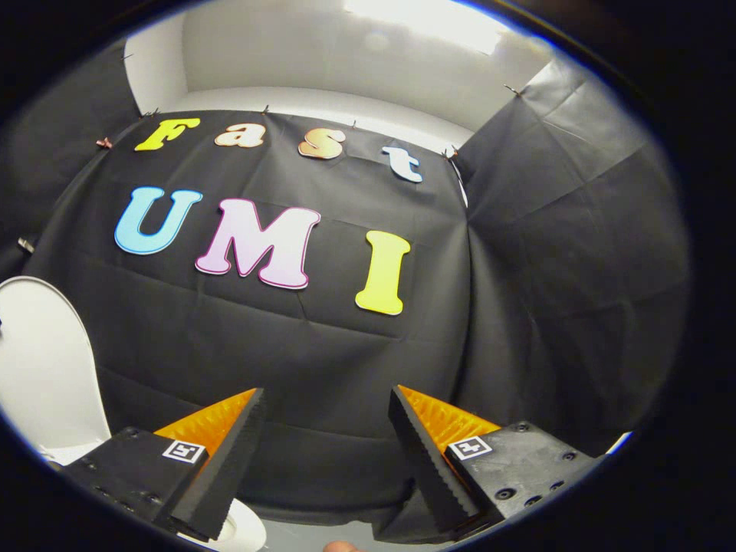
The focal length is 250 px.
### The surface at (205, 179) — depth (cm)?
82 centimetres

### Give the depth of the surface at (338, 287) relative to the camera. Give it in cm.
78 centimetres

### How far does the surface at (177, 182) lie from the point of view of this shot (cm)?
77 centimetres

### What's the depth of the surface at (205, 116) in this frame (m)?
1.01 metres

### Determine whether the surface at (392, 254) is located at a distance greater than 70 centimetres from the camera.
yes

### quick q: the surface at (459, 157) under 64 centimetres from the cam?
no

